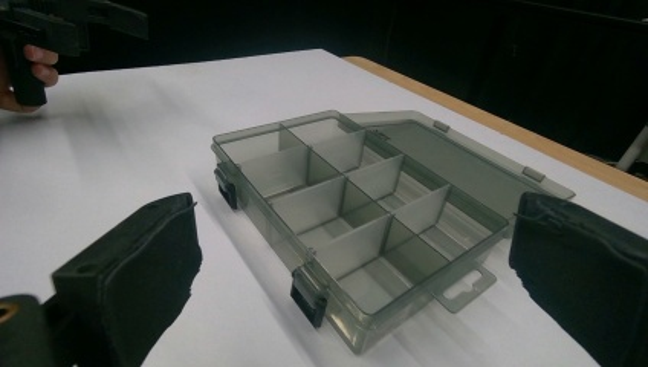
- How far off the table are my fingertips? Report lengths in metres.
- The tips are 0.11 metres up.
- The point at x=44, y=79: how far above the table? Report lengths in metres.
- Its height is 0.05 metres.
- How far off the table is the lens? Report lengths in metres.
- It's 0.18 metres up.
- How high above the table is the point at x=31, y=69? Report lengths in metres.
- Its height is 0.06 metres.
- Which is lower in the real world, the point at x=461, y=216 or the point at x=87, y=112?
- It's the point at x=87, y=112.
